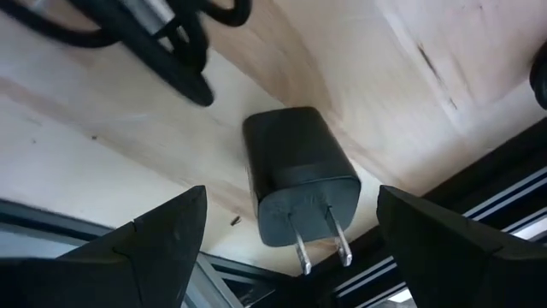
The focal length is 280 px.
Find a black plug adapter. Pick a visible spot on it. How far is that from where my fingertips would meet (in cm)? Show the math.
Where the fingertips would meet: pixel (299, 200), depth ~ 10.9 cm
Black plug adapter: pixel (298, 185), depth ~ 8.1 cm
Ahead = object depth - fingertip depth = 8.1 - 10.9 = -2.8 cm
Right of the fingertips ~ -0.3 cm
Down from the fingertips ~ -0.9 cm
Total distance = sqrt(ahead**2 + right**2 + down**2) = sqrt((-2.8)**2 + (-0.3)**2 + (-0.9)**2) = 3.0 cm
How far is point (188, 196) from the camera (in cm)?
9.4
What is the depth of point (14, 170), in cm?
10.0
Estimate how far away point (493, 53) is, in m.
0.11
